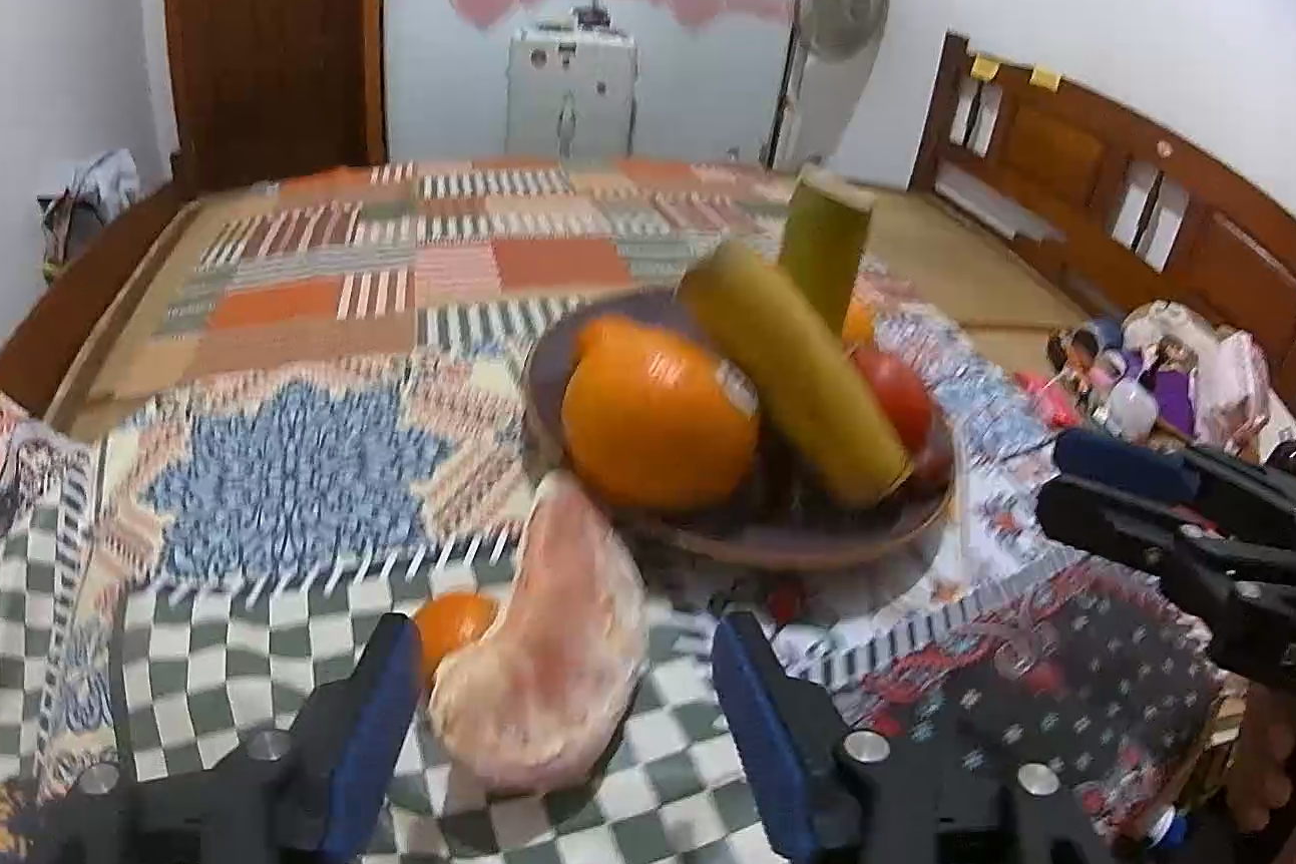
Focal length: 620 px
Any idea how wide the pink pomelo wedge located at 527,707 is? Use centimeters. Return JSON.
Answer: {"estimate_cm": 4.2}
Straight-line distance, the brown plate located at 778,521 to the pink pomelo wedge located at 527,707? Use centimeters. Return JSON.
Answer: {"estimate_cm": 12.0}
